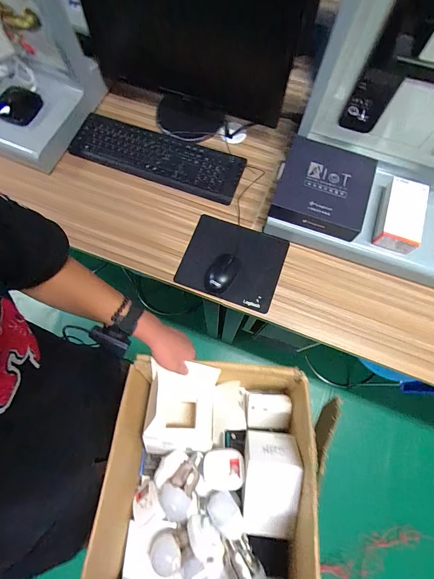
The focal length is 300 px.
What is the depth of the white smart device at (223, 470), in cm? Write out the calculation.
Endpoints: (223, 448), (223, 491)
Physical span ≈ 8.1 cm
Span in the image = 491 − 448 = 43 px
Depth = focal length × physical span ÷ span in the image = 300 × 8.1 ÷ 43 = 56.5 cm
